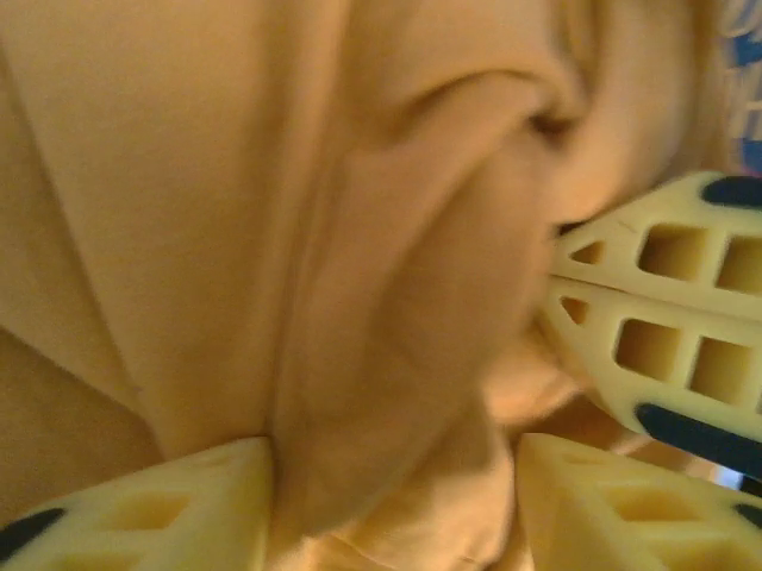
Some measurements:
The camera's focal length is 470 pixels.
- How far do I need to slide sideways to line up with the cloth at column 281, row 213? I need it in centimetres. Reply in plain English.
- It's 2.0 cm left.
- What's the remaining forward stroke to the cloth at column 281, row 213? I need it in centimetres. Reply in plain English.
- Around 0.9 cm forward.
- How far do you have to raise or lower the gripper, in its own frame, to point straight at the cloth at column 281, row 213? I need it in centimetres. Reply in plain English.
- Offset is 4.8 cm up.
